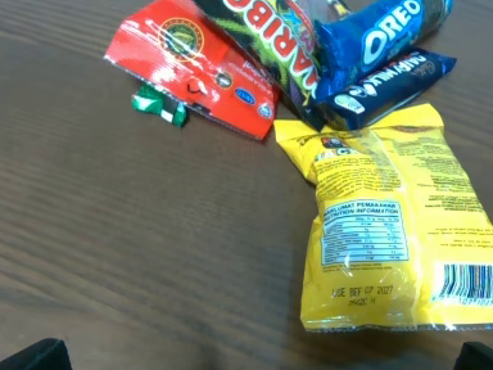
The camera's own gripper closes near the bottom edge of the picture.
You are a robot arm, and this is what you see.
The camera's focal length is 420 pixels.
the dark blue packet at (385, 91) in-plane end effector correction	3.4 inches right, 0.9 inches up.
lateral and vertical fingertip move to the red snack packet at (168, 48)	2.2 inches left, 2.0 inches up.
the yellow packet at (405, 273) lateral side relative to the gripper	Right.
forward gap from the gripper tips along the gripper's pointing direction to the dark blue packet at (385, 91)	8.8 inches.
fingertip plane to the yellow packet at (405, 273)	3.6 inches.
